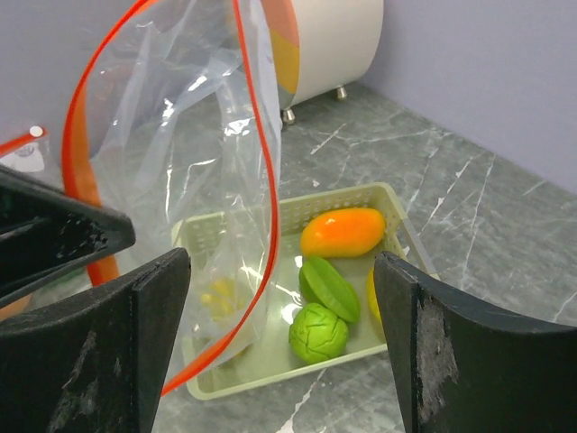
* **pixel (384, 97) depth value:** 28 in
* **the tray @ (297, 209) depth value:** 19 in
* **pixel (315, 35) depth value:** 20 in
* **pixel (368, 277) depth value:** 19 in
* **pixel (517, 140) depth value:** 24 in
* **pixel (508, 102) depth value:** 22 in
